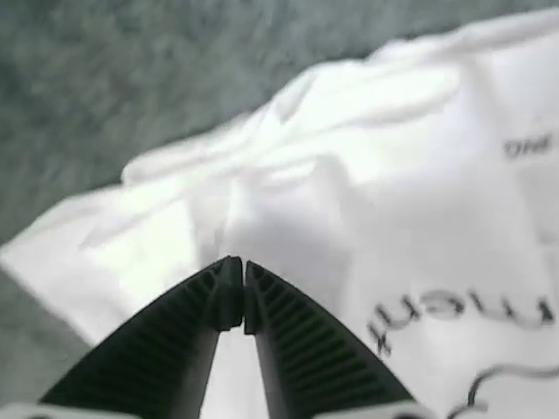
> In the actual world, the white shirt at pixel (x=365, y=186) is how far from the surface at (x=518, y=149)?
Roughly 4.0 centimeters
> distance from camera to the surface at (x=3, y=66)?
Roughly 11.9 centimeters
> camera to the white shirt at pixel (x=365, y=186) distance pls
Roughly 12.7 centimeters
